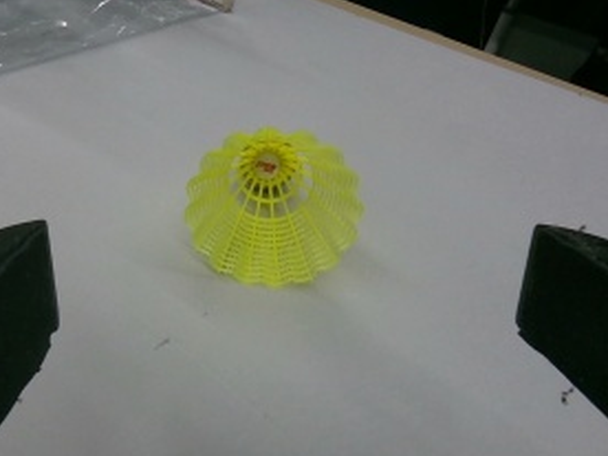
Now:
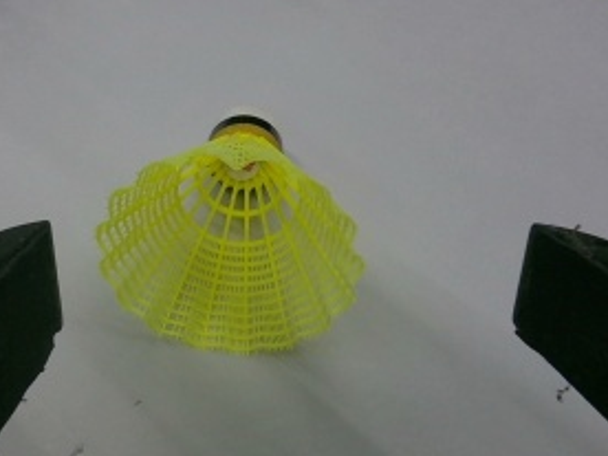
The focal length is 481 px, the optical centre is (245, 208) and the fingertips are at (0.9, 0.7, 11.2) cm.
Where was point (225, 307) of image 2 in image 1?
[261, 259]
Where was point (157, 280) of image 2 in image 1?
[215, 235]
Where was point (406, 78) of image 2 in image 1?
[379, 123]
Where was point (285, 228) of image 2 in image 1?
[301, 206]
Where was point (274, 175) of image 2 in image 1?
[291, 172]
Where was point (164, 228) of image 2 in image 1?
[219, 199]
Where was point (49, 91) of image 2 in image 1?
[110, 121]
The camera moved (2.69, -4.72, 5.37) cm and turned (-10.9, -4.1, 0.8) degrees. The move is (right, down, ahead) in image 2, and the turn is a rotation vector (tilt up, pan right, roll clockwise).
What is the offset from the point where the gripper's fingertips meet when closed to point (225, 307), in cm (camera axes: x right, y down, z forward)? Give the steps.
In image 1: (261, 259)
Lens distortion: small
Corrected for the turn = (261, 259) rotated by (10.9, 4.1, -0.8) degrees = (296, 167)
Shift in y = 167 - 307 = -140 px
Pixels from centre = 167 - 208 = -41 px
Depth = (focal length * move down - pixels from centre * move ahead) / shift = (481 * (-4.72) - (-41) * 5.37) / (-140) = (-2270.32 - (-220.17)) / (-140) = -2050.15 / (-140) = 14.6 cm
Right of the camera = (x - centre x) * depth / focal length = (225 - 245) * 14.6 / 481 = -0.6 cm
Down from the camera = (y - centre y) * depth / focal length = (307 - 208) * 14.6 / 481 = 3.0 cm
From the fingertips = (right, down, depth) - fingertips = (-0.6, 3.0, 14.6) - (0.9, 0.7, 11.2) = (-1.5, 2.3, 3.4) cm
Is that point where the fingertips would close? no
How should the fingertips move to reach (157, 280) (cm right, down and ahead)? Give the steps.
In image 1: (215, 235)
Lens distortion: small
Corrected for the turn = (215, 235) rotated by (10.9, 4.1, -0.8) degrees = (249, 143)
Shift in y = 143 - 280 = -137 px
Pixels from centre = 143 - 208 = -65 px
Depth = (focal length * move down - pixels from centre * move ahead) / shift = (481 * (-4.72) - (-65) * 5.37) / (-137) = (-2270.32 - (-349.05)) / (-137) = -1921.27 / (-137) = 14.0 cm
Right of the camera = (x - centre x) * depth / focal length = (157 - 245) * 14.0 / 481 = -2.6 cm
Down from the camera = (y - centre y) * depth / focal length = (280 - 208) * 14.0 / 481 = 2.1 cm
From the fingertips = (right, down, depth) - fingertips = (-2.6, 2.1, 14.0) - (0.9, 0.7, 11.2) = (-3.5, 1.4, 2.8) cm
Is that point where the fingertips would close? no
